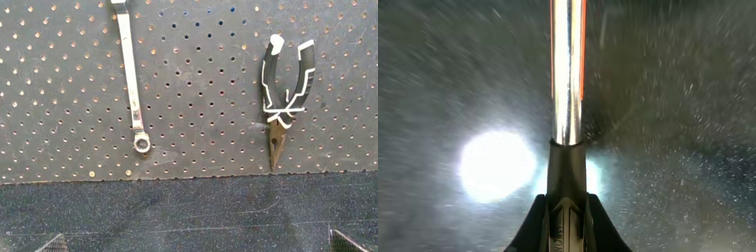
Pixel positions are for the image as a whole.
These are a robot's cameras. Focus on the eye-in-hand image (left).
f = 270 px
Please report the up or down distance, in the wrist camera image, between the gripper's pointing line and the wrench at column 133, row 81.
Up: 0.4 centimetres
Tell me whether the wrench at column 133, row 81 is left or right of the end effector.
(A) left
(B) right
A
